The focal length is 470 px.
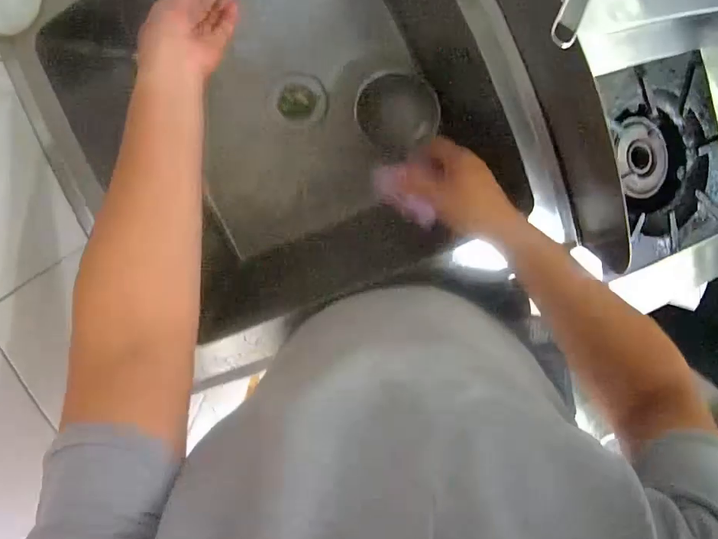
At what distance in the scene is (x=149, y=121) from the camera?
1.195ft

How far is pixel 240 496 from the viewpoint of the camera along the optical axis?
23.3cm

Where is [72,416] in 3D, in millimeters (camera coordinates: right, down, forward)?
(-197, 101, 270)

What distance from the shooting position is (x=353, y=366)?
0.328m

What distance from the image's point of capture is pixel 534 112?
53.0 centimetres

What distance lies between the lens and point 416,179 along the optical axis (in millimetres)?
528

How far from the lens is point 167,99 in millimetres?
378

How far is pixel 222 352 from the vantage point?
0.625 metres

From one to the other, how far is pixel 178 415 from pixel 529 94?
1.682 feet

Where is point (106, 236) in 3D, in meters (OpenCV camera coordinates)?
(-0.193, -0.028, 0.324)

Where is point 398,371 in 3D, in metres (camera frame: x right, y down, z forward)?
(0.027, 0.068, 0.314)

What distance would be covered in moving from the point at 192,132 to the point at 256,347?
1.083ft

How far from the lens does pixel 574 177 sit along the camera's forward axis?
1.818ft

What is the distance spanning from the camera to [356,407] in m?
0.285
